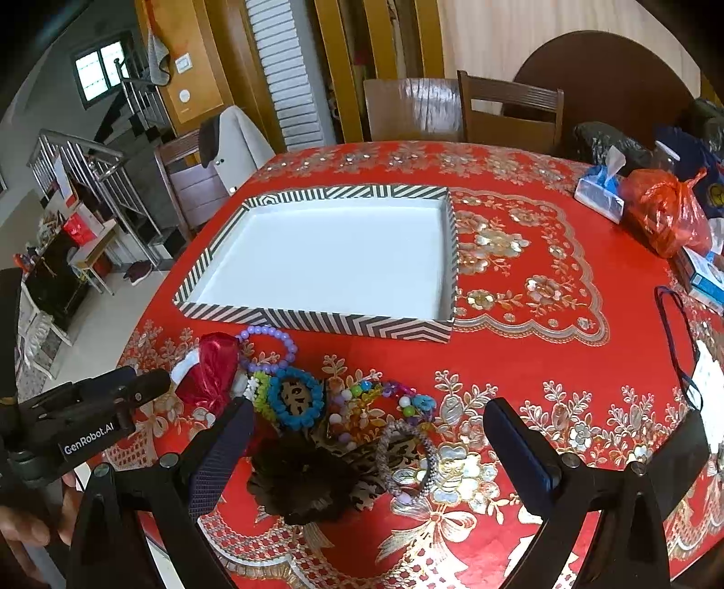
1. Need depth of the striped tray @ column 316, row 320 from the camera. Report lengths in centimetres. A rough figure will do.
26 centimetres
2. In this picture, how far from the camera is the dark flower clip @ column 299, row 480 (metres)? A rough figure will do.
0.18 metres
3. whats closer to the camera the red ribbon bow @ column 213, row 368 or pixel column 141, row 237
The red ribbon bow @ column 213, row 368
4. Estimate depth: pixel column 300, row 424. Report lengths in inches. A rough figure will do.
8 inches
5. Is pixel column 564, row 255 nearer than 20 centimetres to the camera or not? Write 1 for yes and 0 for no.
0
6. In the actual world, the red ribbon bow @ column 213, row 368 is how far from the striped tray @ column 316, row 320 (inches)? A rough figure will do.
4 inches
